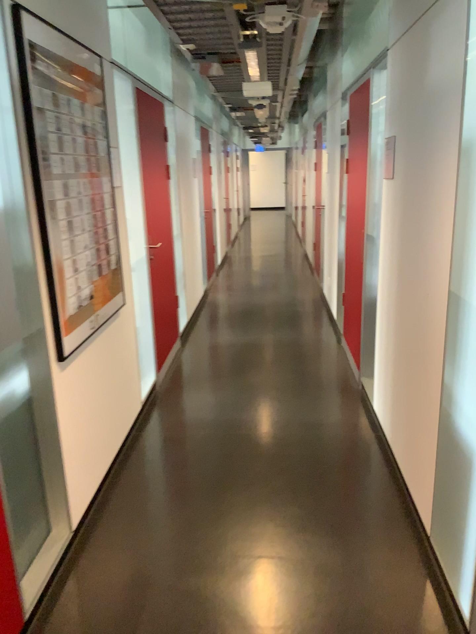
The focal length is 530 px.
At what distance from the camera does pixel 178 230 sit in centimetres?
482

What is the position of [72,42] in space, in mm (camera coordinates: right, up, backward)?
(-712, 1156, -2275)

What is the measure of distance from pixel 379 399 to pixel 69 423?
6.10ft

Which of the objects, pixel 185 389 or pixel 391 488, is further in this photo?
pixel 185 389

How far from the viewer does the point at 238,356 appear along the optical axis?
463cm

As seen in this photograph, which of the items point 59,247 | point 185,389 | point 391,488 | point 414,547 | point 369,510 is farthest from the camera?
point 185,389

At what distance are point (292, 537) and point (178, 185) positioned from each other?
11.2ft

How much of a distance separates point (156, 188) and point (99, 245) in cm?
170

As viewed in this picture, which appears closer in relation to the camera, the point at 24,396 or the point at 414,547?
the point at 24,396

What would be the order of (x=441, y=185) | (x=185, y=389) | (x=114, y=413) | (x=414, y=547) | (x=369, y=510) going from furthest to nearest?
(x=185, y=389)
(x=114, y=413)
(x=369, y=510)
(x=414, y=547)
(x=441, y=185)

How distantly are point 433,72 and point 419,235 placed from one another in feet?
2.14

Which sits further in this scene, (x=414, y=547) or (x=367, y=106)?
(x=367, y=106)

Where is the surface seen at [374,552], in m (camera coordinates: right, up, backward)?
(0.58, -1.02, -2.21)

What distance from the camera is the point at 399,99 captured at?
253cm

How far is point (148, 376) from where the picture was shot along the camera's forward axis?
3.75 m

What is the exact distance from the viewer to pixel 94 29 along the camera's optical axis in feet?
8.51

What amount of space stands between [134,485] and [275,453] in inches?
32.0

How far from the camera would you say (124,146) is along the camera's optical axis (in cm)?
323

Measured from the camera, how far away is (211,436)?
3.25 metres

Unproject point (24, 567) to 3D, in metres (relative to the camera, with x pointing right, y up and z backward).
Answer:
(-0.78, -0.94, -1.93)

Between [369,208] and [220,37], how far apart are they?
1.46 metres

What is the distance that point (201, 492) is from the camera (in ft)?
8.77

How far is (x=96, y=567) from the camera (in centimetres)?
219
